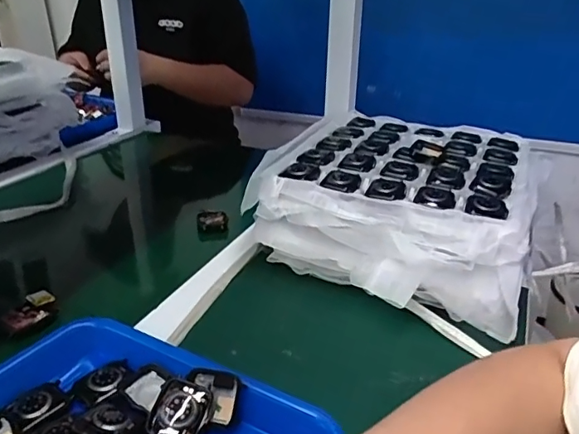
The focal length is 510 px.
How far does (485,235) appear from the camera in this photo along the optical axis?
449mm

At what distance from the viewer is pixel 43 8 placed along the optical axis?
1.72 m

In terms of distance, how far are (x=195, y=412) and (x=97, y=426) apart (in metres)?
0.06

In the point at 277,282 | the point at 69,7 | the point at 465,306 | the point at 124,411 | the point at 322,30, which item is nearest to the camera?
the point at 124,411

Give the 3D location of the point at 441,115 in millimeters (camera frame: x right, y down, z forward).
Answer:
(339, -226, 1142)

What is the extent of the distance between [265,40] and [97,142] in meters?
0.46

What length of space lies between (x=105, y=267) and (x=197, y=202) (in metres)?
0.27

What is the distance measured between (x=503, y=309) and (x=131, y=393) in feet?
1.04

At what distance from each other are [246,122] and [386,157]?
87.3cm

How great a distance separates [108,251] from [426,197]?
0.94 metres

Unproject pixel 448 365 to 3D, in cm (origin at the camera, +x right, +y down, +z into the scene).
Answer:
(13.5, 12.7, 43.7)

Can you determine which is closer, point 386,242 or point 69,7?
point 386,242

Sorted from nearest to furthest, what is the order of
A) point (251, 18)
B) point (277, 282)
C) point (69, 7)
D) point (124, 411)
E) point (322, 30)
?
point (124, 411) < point (277, 282) < point (322, 30) < point (251, 18) < point (69, 7)

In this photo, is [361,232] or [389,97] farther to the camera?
[389,97]

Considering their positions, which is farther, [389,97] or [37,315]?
[389,97]

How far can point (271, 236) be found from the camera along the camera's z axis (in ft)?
1.78

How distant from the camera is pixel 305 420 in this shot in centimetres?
34.2

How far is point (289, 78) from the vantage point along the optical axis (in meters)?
1.21

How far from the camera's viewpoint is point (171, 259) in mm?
1245

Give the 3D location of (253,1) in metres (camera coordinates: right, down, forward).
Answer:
(-0.078, -0.467, 1.109)

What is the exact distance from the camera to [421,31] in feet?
3.02

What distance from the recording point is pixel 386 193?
509 millimetres

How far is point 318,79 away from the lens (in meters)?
1.17
